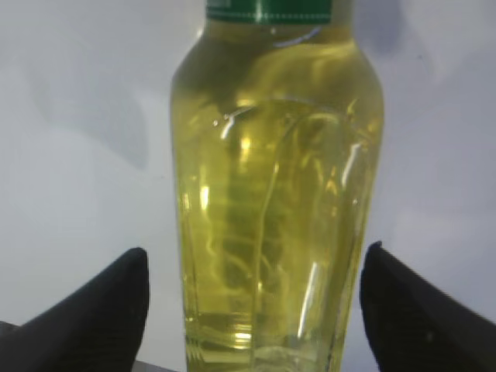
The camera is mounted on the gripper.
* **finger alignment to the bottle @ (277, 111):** 0.3 inches to the right, 1.7 inches up.
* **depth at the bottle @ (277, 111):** 5.8 inches.
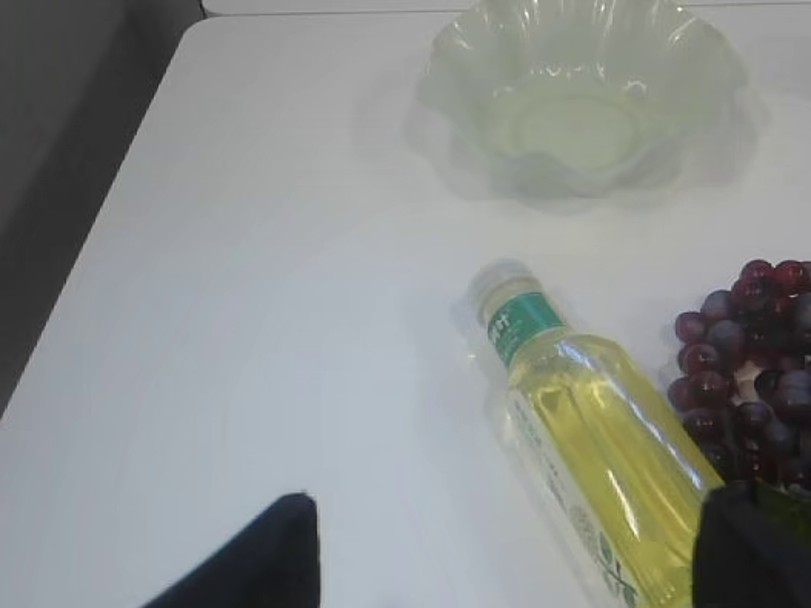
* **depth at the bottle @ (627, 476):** 12.6 inches.
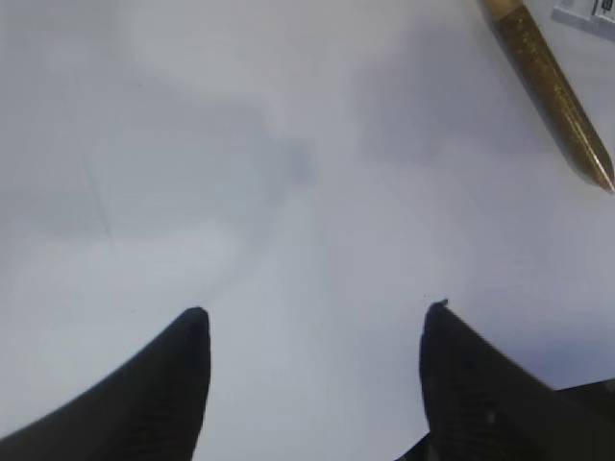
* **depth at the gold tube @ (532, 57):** 8.5 inches.
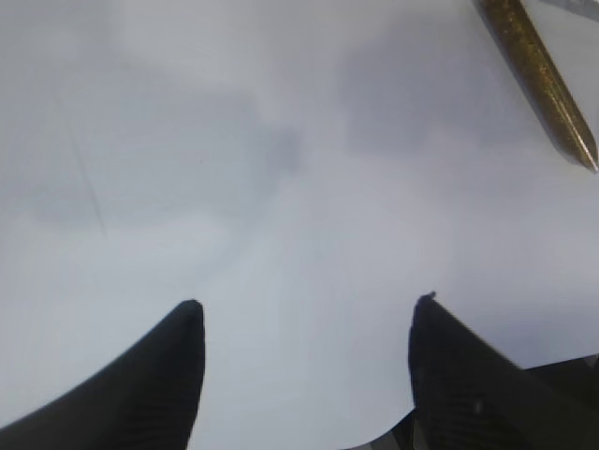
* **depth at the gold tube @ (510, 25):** 8.1 inches.
